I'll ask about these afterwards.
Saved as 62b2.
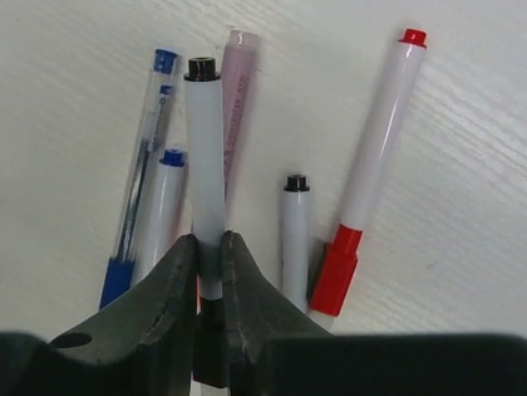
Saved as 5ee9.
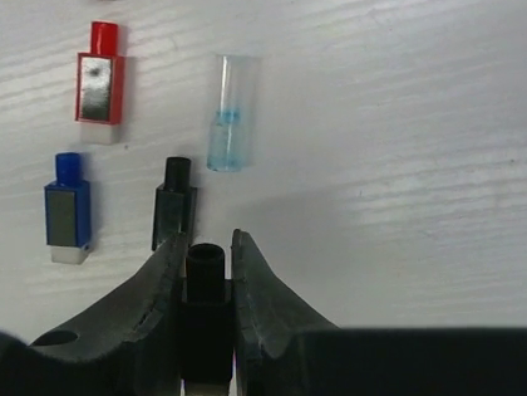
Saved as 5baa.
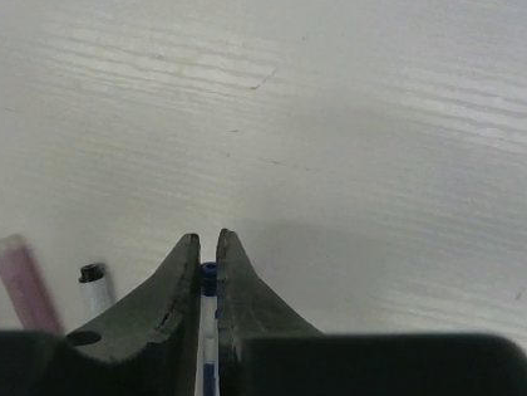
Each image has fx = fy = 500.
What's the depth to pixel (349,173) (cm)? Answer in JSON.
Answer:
{"estimate_cm": 17.6}
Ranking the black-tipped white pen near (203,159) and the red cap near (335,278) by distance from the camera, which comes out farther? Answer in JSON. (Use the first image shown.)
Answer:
{"estimate": "red cap"}
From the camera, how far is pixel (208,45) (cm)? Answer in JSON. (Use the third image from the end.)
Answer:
{"estimate_cm": 17.5}
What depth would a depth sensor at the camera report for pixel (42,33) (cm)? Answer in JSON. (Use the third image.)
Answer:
{"estimate_cm": 17.6}
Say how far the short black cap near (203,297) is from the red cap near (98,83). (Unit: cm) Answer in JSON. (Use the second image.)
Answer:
{"estimate_cm": 8.4}
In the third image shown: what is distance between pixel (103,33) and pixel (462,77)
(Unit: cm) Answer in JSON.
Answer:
{"estimate_cm": 12.6}
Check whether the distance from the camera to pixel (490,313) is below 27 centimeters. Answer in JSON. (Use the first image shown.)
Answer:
{"estimate": true}
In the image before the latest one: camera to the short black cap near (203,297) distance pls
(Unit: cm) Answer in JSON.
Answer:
{"estimate_cm": 11.7}
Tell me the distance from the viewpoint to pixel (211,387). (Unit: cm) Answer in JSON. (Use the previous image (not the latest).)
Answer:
{"estimate_cm": 11.7}
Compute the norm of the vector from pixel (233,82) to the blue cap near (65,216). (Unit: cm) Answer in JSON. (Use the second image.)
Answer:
{"estimate_cm": 7.5}
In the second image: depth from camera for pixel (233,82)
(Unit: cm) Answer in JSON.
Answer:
{"estimate_cm": 16.6}
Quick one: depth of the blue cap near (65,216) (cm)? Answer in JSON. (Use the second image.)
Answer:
{"estimate_cm": 17.0}
